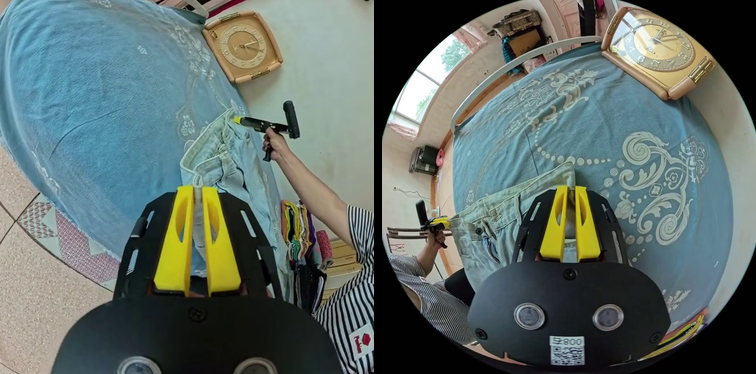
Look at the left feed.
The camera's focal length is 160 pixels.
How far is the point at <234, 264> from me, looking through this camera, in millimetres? 67 mm
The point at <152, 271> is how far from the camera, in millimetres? 65 mm
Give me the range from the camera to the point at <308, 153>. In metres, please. 1.021 m
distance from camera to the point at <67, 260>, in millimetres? 512 mm
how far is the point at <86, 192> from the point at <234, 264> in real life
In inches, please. 7.3 in
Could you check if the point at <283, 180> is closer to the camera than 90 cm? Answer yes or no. no
